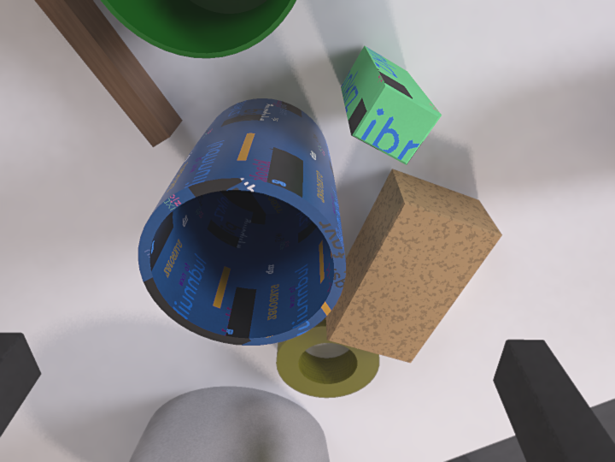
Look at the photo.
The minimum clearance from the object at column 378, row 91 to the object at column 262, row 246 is 1.6 centimetres.
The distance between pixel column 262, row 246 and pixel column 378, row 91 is 8.8 centimetres.
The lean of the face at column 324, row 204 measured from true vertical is 0°.
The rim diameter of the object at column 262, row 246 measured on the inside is 5.4 centimetres.
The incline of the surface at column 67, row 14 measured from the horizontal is 0°.
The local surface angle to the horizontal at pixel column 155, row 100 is 90°.
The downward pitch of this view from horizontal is 58°.
